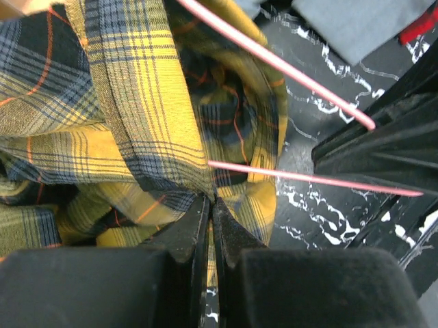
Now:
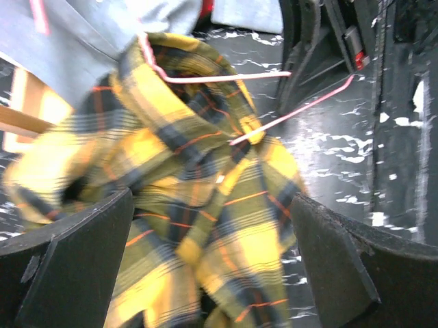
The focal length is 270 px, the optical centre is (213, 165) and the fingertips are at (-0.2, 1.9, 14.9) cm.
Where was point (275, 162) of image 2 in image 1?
[257, 202]
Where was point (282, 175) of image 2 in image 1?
[256, 218]
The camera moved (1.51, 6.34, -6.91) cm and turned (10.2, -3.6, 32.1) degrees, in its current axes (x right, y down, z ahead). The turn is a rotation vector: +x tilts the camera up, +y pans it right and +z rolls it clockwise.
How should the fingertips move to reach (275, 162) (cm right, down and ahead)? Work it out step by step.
Same point in image 1: (257, 202)
Lens distortion: small
Without the rotation = (257, 202) rotated by (-10.2, 3.6, -32.1) degrees = (303, 215)
Shift in y = 215 - 162 = 53 px
Pixels from centre = 215 - 165 = 50 px
Depth = (focal length · move down - pixels from centre · move ahead) / shift = (270 · 6.34 - 50 · (-6.91)) / 53 = (1711.8 - (-345.5)) / 53 = 2057.3 / 53 = 38.8 cm
Right of the camera = (x - centre x) · depth / focal length = (275 - 213) · 38.8 / 270 = 8.9 cm
Down from the camera = (y - centre y) · depth / focal length = (162 - 165) · 38.8 / 270 = -0.4 cm
Offset = (right, down, depth) - fingertips = (8.9, -0.4, 38.8) - (-0.2, 1.9, 14.9) = (9.1, -2.3, 23.9) cm
If I closed now, would that point be between the fingertips? no
